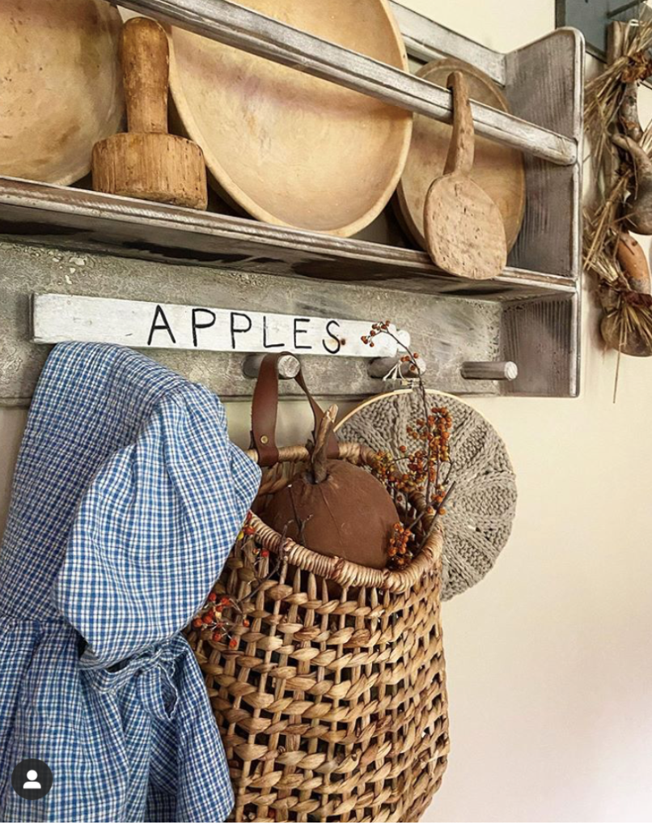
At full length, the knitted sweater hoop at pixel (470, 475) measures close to 221 millimetres.
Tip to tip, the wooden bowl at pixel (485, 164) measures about 235 millimetres.
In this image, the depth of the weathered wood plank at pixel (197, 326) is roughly 1109 millimetres.
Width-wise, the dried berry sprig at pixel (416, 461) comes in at 80 millimetres.
